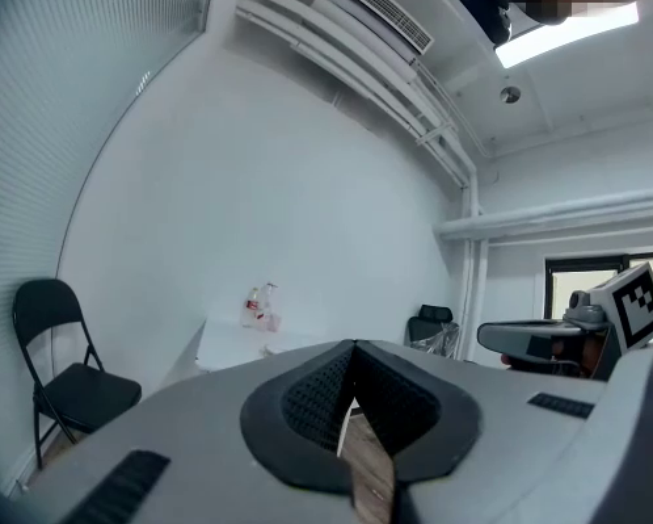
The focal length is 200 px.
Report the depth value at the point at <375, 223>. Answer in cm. Around 168.4 centimeters.
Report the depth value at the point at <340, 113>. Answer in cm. Around 151.3 centimeters.
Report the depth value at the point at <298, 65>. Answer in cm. Around 130.0 centimeters.
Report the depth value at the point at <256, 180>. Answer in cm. Around 121.1 centimeters.
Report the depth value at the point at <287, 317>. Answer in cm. Around 131.5 centimeters.
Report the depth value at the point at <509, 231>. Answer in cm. Around 144.5 centimeters.
